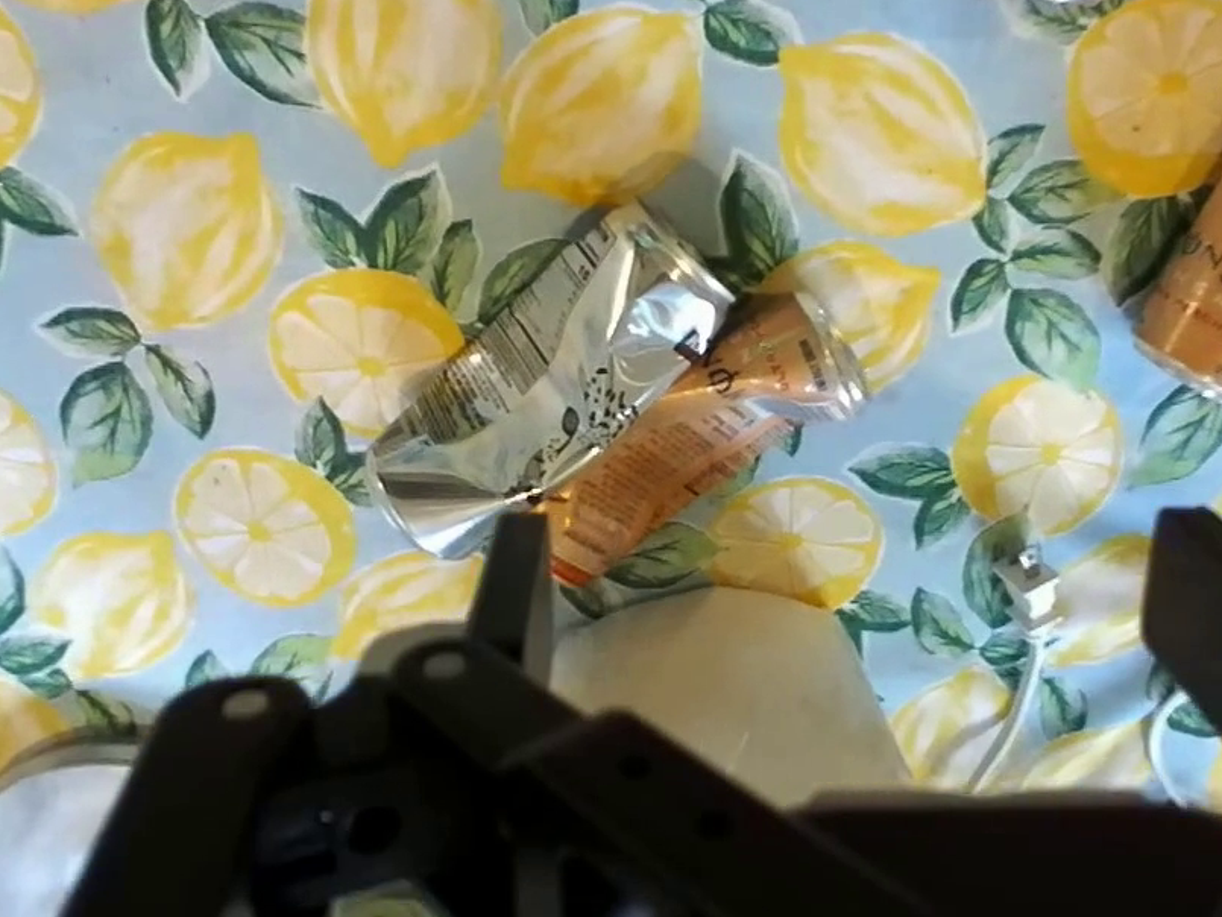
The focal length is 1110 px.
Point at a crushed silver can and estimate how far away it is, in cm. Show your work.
Location: (515, 415)
Edge pixels: (398, 526), (689, 248)
Size in pixels = √((689 − 398)² + (526 − 248)²) = 402 px
Physical size ≈ 14.5 cm
Depth = focal length × physical size ÷ size in pixels = 1110 × 14.5 ÷ 402 = 40.0 cm
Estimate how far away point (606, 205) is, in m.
0.430
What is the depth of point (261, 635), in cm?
51.0
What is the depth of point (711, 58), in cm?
40.6
